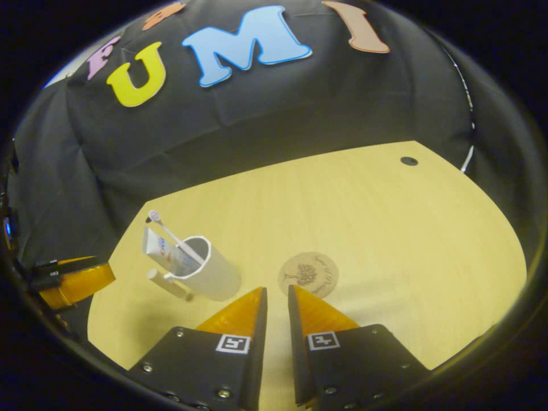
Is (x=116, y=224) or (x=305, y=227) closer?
(x=305, y=227)

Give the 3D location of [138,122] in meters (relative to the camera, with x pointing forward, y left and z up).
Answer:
(0.497, 0.530, 0.375)

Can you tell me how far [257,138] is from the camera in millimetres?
563

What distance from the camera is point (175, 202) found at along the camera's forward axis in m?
0.63

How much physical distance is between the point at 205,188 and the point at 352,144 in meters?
0.56

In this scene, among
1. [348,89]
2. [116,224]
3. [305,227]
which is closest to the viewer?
[305,227]

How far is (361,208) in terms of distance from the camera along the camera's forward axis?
357 mm

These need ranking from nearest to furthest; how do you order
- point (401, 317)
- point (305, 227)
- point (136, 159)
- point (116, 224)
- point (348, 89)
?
1. point (401, 317)
2. point (305, 227)
3. point (348, 89)
4. point (136, 159)
5. point (116, 224)

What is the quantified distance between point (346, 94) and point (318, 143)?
8.56 inches

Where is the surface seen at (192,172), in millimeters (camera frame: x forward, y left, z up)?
(660, 322, 148)

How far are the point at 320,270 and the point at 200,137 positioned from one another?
585mm

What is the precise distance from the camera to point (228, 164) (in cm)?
63.7

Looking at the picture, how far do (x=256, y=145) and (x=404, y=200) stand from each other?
479 millimetres

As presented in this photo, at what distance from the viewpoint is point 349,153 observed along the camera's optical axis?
0.57 m

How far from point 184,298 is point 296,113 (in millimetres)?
617

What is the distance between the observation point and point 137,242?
0.47 meters

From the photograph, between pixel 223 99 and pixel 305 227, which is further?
pixel 223 99

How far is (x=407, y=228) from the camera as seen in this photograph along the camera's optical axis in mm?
275

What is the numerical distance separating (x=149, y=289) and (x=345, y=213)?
0.48m

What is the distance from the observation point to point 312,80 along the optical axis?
410 mm

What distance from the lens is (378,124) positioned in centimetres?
49.9

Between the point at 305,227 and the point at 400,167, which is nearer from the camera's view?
the point at 305,227

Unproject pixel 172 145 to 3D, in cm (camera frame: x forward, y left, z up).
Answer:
(57.7, 38.1, 25.6)
